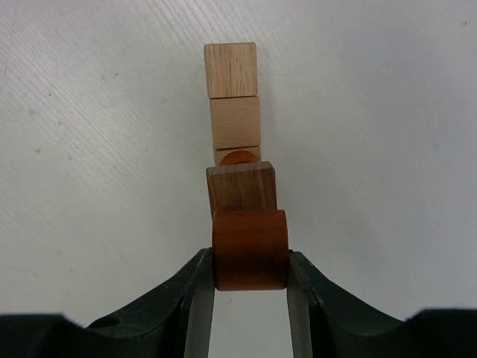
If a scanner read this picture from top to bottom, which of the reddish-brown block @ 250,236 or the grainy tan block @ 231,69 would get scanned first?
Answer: The grainy tan block
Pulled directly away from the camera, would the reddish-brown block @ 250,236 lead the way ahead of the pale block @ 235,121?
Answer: No
